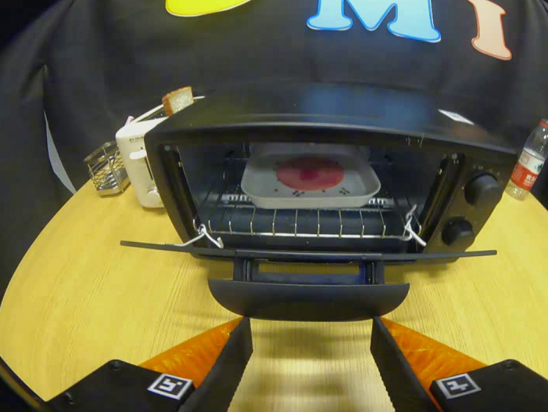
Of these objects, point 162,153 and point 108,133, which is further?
point 108,133

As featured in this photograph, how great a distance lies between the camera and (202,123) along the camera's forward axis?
168 mm

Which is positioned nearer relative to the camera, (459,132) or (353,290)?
(353,290)

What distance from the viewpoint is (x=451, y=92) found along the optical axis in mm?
531

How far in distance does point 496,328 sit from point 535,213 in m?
0.352

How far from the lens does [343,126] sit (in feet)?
0.492

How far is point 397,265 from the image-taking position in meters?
0.256

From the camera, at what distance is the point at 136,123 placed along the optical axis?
33.2cm

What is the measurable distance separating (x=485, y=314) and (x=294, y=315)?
23.2 centimetres

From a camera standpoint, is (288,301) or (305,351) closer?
(288,301)

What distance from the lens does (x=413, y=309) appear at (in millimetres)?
209

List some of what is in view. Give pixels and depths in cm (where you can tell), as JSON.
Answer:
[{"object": "toaster oven", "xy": [310, 184]}, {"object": "lowered door", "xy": [308, 251]}, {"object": "water bottle", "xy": [529, 160]}, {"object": "white toaster", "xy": [137, 160], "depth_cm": 32.6}]

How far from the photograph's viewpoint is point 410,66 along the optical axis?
516 millimetres

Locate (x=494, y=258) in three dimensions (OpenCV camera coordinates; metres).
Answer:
(0.293, 0.077, 0.244)

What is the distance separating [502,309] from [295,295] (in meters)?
0.267

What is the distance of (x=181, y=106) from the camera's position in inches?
15.52

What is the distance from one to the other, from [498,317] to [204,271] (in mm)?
342

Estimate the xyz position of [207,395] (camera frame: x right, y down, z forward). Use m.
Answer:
(-0.029, 0.078, 0.067)
